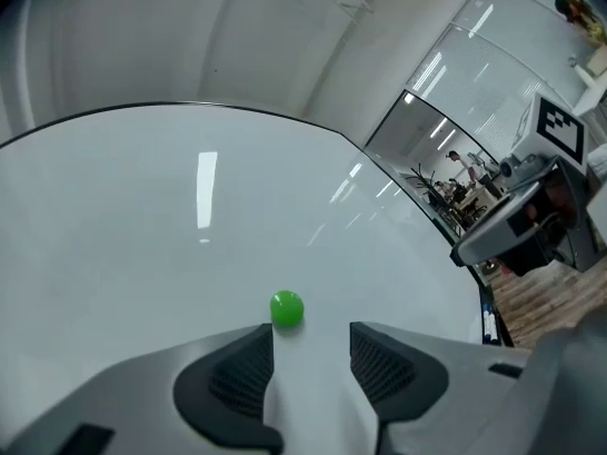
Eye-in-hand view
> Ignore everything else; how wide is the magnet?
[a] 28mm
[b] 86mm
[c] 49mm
a
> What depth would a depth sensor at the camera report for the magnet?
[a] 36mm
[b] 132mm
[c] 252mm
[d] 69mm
b
